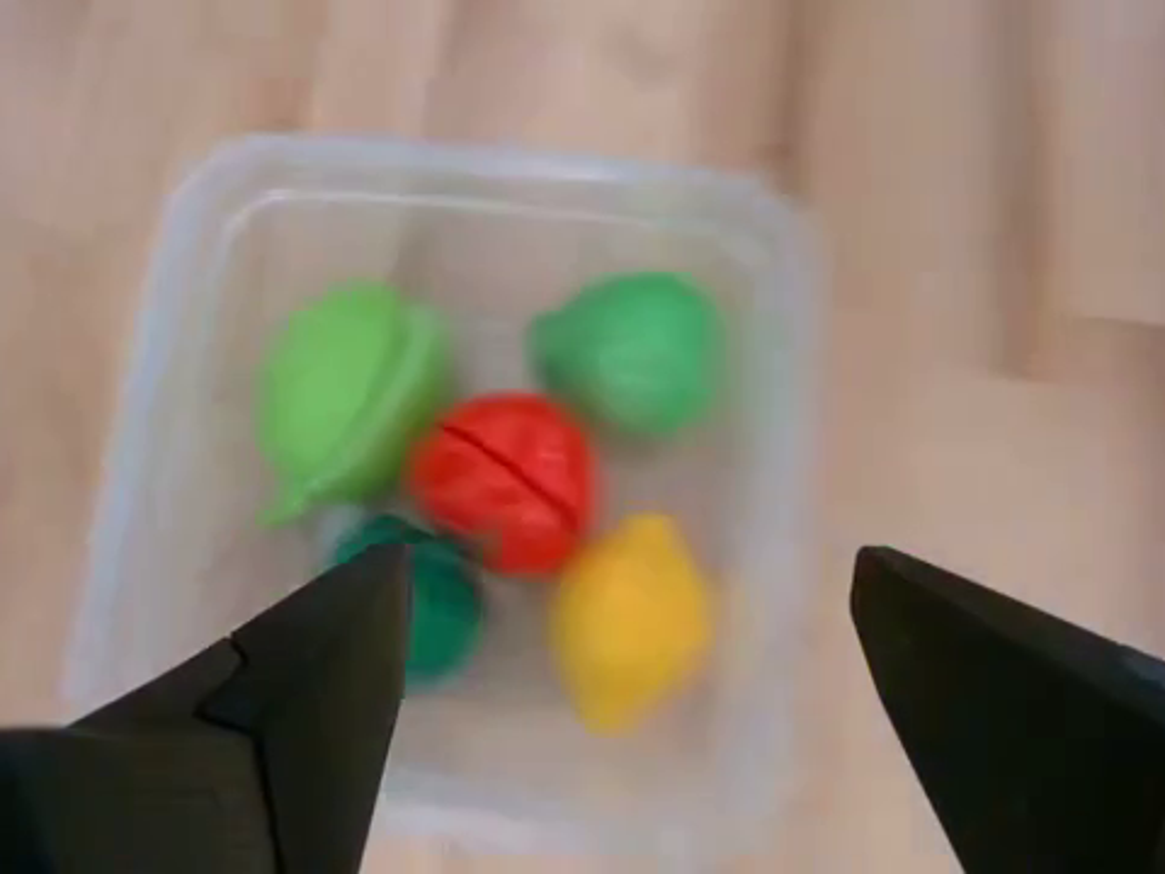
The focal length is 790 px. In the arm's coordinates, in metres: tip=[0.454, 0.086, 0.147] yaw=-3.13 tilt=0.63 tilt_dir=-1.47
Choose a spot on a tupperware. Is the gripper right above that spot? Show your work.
Tupperware: pixel (515, 166)
Spot straight below the gripper: (620, 621)
Gap right in the image ≈ -0.027 m
Gap up in the image ≈ 0.117 m
Image right, in the arm's axes = (cos(yaw), sin(yaw)) = (cos(-3.13), sin(-3.13)) = (-1.000, -0.012)
Image up, in the arm's axes = (-sin(yaw), cos(yaw)) = (0.012, -1.000)
Move = gap right × image right + gap up × image up = -0.027 × (-1.000, -0.012) + 0.117 × (0.012, -1.000) = (0.028, -0.117) m
Goal = tip + move = (0.454, 0.086) + (0.028, -0.117) = (0.482, -0.031) m
Distance to move = √(0.028² + (-0.117)²) = 0.120 m
Lined up (within 0.02 m)? 0.120 ≥ 0.02, so no
